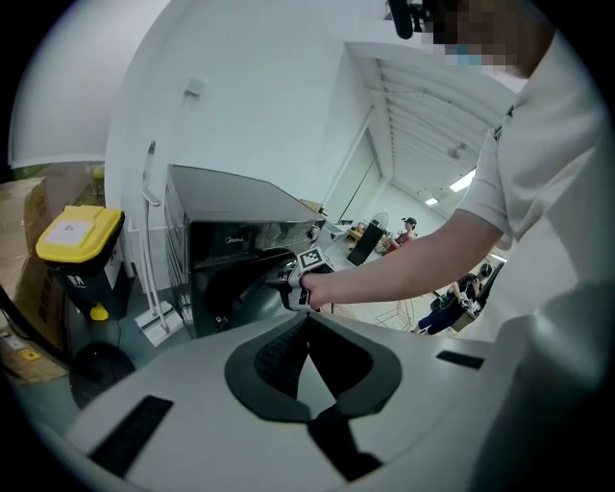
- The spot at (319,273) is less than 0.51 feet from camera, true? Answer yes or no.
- No
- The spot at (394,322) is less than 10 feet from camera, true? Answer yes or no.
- Yes
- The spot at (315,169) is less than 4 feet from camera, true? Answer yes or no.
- No
